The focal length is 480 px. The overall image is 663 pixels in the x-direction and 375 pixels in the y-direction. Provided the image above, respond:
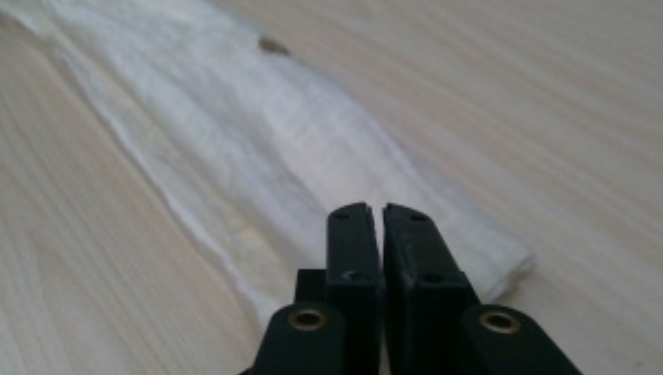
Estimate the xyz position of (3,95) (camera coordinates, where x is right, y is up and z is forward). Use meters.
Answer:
(-0.144, 0.040, 0.208)

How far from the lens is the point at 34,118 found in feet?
0.65

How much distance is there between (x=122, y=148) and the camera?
18.5 centimetres

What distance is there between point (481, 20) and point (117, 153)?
0.17 metres

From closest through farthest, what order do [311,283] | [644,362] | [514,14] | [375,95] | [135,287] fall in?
1. [311,283]
2. [644,362]
3. [135,287]
4. [375,95]
5. [514,14]

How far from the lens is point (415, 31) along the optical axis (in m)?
0.22

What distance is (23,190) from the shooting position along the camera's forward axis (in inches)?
6.99

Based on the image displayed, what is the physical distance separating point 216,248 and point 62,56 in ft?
0.43

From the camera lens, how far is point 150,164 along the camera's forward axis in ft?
0.58

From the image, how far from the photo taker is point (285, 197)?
0.15m

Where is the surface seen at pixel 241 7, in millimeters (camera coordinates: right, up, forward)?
(-43, 86, 233)

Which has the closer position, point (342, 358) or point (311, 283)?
point (342, 358)

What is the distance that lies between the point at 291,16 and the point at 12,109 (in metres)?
0.13

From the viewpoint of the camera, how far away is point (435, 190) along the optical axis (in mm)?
153

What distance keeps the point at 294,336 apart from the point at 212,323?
8.6 cm

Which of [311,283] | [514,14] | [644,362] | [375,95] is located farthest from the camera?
[514,14]

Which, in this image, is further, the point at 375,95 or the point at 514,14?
the point at 514,14

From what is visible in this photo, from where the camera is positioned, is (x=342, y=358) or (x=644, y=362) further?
(x=644, y=362)

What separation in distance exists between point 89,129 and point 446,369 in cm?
17.5

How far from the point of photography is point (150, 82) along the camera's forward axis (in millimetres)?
184

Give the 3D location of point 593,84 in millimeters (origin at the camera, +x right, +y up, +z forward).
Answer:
(105, 41, 193)

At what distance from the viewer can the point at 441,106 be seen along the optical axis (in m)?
0.19

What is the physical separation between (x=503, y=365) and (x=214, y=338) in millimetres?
103
